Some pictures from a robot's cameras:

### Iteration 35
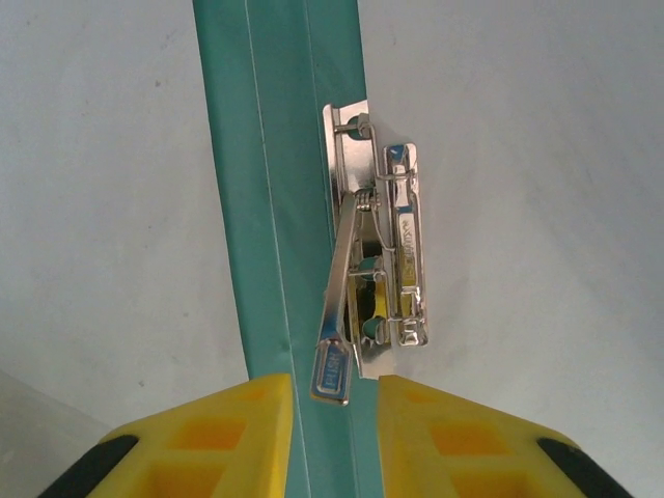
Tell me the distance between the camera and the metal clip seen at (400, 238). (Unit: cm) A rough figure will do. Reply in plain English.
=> The depth of the metal clip seen at (400, 238) is 13 cm.
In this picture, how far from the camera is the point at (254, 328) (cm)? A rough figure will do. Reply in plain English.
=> The range from the camera to the point at (254, 328) is 15 cm.
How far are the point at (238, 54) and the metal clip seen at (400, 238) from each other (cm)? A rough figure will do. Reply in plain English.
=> The point at (238, 54) and the metal clip seen at (400, 238) sit about 8 cm from each other.

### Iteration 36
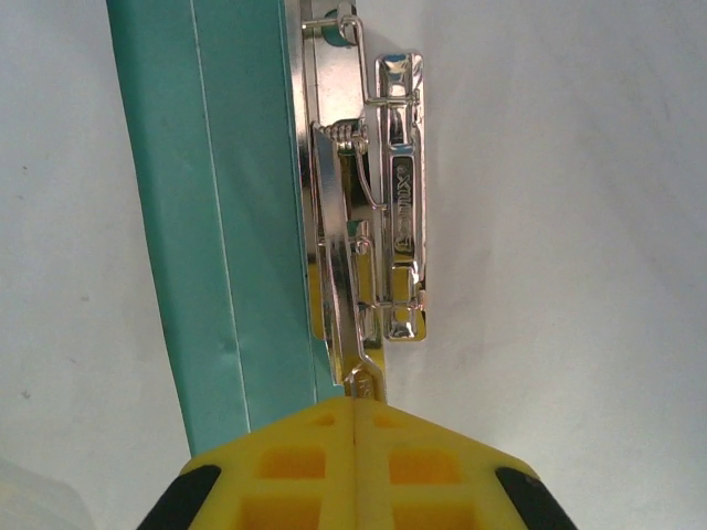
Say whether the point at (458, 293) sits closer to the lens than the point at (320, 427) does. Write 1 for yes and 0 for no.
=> 0

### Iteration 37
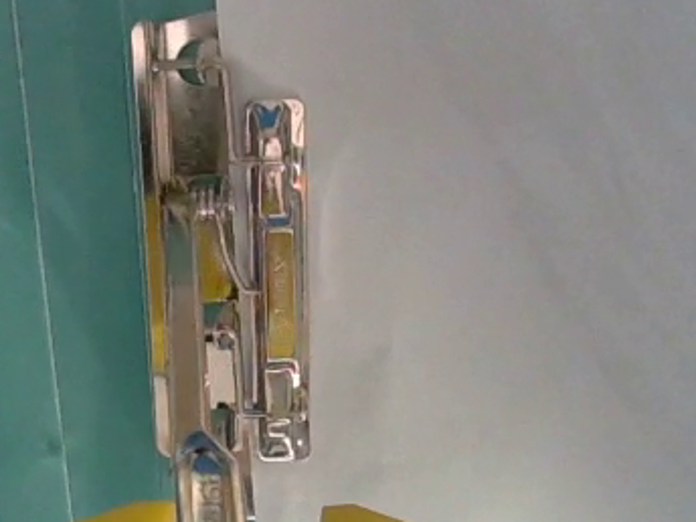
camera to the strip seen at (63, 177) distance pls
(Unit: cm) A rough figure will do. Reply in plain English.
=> The camera is separated from the strip seen at (63, 177) by 15 cm.
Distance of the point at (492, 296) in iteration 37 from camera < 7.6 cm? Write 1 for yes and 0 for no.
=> 0

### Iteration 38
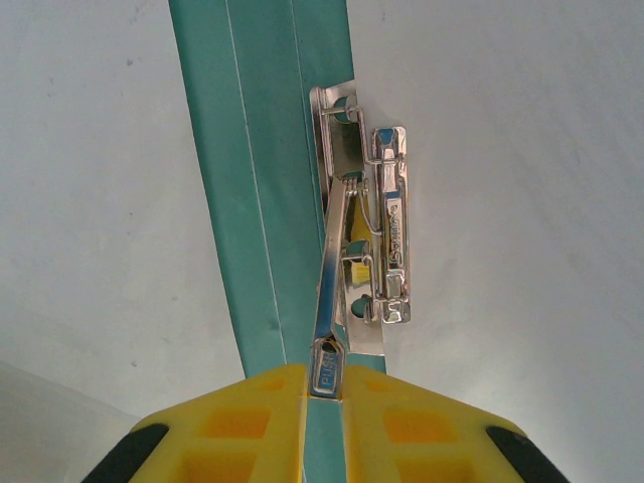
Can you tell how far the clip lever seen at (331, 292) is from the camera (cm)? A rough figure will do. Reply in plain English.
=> From where the picture was taken, the clip lever seen at (331, 292) is about 10 cm away.
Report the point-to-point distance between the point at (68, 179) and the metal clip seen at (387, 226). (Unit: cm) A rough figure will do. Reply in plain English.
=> The actual distance between the point at (68, 179) and the metal clip seen at (387, 226) is close to 11 cm.
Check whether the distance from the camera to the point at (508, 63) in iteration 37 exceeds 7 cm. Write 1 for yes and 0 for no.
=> 1

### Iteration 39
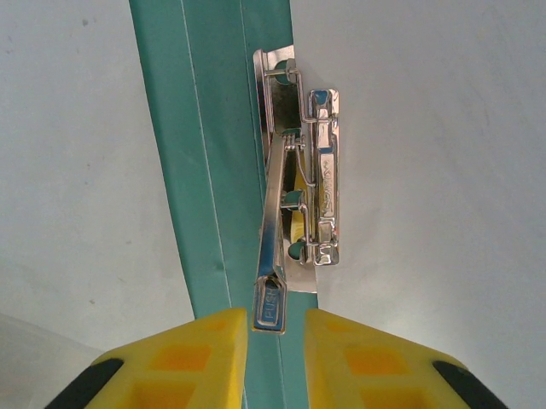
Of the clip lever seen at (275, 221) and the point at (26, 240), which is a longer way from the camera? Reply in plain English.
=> Comparing the clip lever seen at (275, 221) with the point at (26, 240), the object at greater depth is the point at (26, 240).
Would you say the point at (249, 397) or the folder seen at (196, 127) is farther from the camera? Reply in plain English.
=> Of the point at (249, 397) and the folder seen at (196, 127), the one sitting further away is the point at (249, 397).
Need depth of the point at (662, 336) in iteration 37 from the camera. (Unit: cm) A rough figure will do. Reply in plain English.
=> The depth of the point at (662, 336) in iteration 37 is 16 cm.
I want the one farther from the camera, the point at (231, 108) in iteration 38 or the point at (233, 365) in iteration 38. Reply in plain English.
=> As for the point at (231, 108) in iteration 38 and the point at (233, 365) in iteration 38, the farther away is the point at (233, 365) in iteration 38.
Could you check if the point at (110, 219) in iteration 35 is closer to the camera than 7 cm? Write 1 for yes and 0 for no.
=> 0
